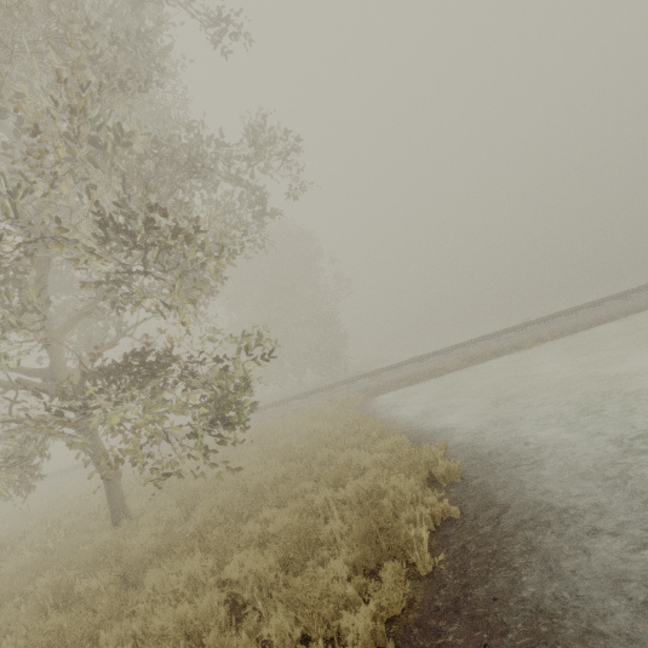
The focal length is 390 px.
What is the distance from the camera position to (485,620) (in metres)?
3.54

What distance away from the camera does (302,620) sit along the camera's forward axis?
379cm

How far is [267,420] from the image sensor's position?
18.6m

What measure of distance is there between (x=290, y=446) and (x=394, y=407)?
5.69 m

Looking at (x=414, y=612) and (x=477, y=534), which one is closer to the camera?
(x=414, y=612)

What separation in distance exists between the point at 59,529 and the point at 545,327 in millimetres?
22530

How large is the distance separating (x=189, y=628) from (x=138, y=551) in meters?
3.31

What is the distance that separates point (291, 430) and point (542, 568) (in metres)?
10.6

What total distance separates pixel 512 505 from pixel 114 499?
882 centimetres

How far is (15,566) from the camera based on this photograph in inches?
293

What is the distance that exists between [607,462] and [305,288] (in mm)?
26956

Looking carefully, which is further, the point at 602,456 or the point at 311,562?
the point at 602,456

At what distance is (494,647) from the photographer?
10.6 ft

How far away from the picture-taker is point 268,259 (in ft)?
103

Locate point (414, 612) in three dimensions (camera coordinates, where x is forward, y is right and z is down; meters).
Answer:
(3.86, 0.91, 2.94)

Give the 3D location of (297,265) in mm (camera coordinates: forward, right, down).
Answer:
(31698, -2283, -4639)

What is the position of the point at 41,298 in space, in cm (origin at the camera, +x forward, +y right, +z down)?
(609, -462, -40)

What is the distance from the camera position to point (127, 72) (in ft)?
21.8

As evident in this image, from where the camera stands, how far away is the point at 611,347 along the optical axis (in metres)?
16.0

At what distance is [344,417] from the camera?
45.9 ft

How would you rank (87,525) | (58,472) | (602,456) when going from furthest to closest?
1. (58,472)
2. (87,525)
3. (602,456)

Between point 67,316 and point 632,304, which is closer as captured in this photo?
point 67,316

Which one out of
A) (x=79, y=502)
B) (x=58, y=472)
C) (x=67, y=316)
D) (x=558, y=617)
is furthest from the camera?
(x=58, y=472)
